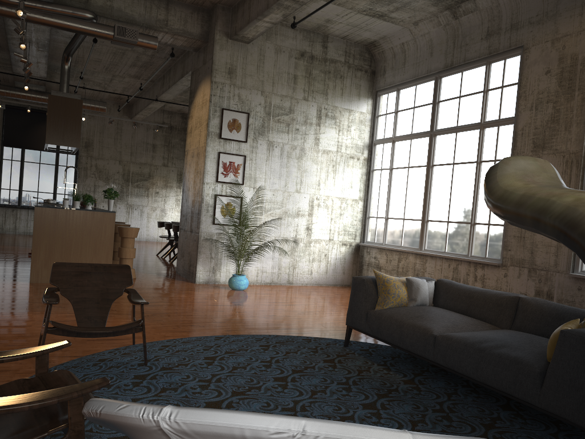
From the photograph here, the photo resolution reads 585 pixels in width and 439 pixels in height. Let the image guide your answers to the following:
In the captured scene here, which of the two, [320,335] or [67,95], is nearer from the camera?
[320,335]

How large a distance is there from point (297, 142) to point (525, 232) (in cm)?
483

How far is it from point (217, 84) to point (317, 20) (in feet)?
7.71

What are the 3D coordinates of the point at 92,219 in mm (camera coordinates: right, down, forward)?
(-3377, -271, 8540)

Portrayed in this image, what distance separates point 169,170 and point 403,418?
18.1 m

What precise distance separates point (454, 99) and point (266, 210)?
4100mm

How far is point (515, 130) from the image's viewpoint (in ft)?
25.6

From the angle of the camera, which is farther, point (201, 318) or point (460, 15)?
point (460, 15)

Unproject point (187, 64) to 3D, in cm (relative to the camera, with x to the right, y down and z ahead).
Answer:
(-255, -417, 1232)

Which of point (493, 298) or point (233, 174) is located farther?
point (233, 174)

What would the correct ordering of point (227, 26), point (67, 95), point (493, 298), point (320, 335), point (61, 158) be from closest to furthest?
point (493, 298) → point (320, 335) → point (227, 26) → point (67, 95) → point (61, 158)

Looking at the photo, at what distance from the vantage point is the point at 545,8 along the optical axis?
7.46 m

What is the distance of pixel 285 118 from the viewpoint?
33.7ft

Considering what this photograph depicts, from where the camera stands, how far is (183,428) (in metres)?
0.98

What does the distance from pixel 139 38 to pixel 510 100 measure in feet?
21.0

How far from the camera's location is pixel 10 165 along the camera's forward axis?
17.9 metres

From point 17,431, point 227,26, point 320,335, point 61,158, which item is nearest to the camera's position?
point 17,431

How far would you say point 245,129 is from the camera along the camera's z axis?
988 cm

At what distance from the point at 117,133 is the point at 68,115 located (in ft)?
29.6

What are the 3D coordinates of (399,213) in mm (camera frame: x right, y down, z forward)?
(2166, -454, 10296)

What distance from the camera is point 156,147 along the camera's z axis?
20.1 metres

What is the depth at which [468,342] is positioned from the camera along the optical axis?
4138 millimetres

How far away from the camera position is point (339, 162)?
10917mm
